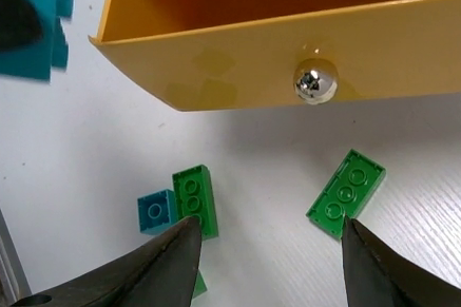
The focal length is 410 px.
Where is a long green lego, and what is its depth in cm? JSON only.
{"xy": [357, 176], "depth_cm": 32.1}
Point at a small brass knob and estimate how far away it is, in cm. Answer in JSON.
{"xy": [314, 75], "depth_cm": 20.0}
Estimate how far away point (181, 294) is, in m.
0.125
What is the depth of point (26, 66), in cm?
12.0
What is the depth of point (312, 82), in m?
0.201
